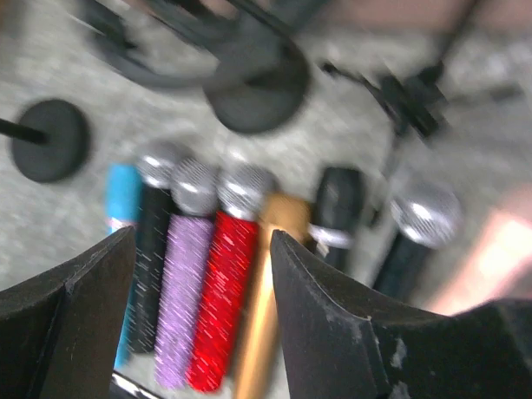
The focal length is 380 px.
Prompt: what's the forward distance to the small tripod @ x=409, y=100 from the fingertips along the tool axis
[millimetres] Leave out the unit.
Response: 147

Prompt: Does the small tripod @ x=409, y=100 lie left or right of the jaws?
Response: right

